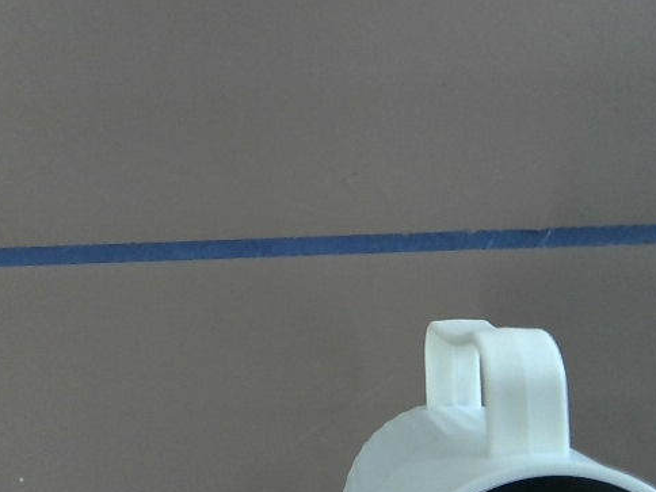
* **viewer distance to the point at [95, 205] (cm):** 33
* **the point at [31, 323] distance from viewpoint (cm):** 32
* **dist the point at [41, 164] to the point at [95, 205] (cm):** 4
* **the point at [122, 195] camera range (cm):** 33
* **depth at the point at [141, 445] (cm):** 31
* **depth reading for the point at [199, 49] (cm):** 33
